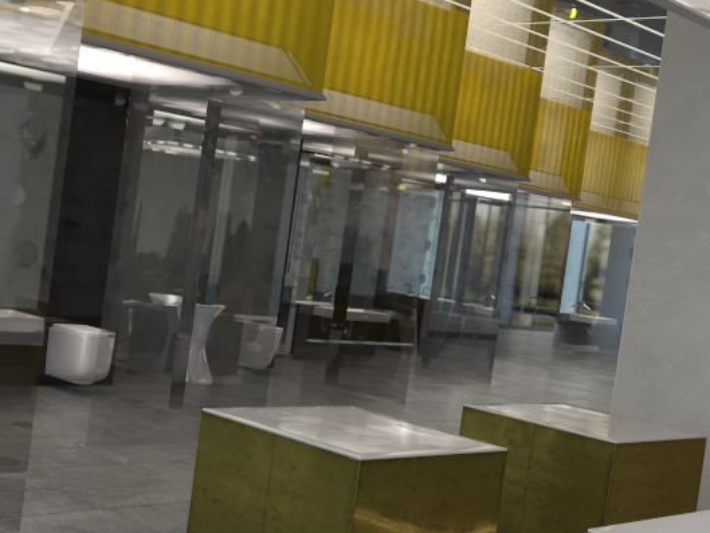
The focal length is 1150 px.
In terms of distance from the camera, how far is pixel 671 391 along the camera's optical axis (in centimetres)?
1202

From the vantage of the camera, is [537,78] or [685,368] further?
[537,78]

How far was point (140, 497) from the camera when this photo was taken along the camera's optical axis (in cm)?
943

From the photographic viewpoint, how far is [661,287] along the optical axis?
12.2 m

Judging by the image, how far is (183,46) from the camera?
11268 millimetres

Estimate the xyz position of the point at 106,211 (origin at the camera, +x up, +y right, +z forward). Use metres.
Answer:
(0.72, -3.20, 14.61)

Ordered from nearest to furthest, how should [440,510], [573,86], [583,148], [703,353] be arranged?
1. [440,510]
2. [703,353]
3. [573,86]
4. [583,148]

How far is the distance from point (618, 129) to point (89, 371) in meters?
19.7

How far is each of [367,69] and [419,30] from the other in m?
1.28

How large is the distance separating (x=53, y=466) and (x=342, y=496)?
4195 millimetres

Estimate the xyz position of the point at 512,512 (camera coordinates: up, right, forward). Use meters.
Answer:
(-1.91, 1.16, 9.45)

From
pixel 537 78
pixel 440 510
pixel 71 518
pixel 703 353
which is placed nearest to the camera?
pixel 440 510

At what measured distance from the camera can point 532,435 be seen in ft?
30.8

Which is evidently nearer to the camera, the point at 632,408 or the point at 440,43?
the point at 632,408

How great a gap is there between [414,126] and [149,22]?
673 centimetres

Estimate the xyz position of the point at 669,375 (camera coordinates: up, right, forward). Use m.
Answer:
(-1.04, 2.93, 12.05)

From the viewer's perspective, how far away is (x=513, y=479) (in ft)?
31.0

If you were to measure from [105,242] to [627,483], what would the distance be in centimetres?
776

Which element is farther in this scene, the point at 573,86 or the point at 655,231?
the point at 573,86

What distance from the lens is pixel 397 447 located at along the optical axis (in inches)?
282

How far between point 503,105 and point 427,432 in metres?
14.5

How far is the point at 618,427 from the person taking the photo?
9.81m

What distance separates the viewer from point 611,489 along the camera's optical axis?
9.01 m
